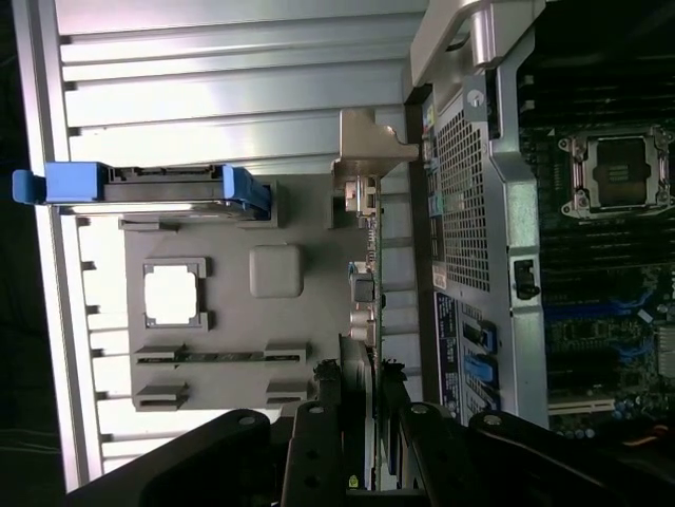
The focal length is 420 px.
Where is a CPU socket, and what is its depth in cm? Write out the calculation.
Position in the image: (619, 166)
Opposite edges: (571, 177), (667, 170)
Size in pixels = sqrt((667 - 571)**2 + (177 - 170)**2) = 96 px
True size ~ 8.4 cm
Depth = focal length * true size / size in pixels = 420 * 8.4 / 96 = 36.8 cm
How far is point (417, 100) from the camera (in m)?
0.34
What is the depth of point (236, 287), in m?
0.37
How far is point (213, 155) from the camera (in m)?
0.37
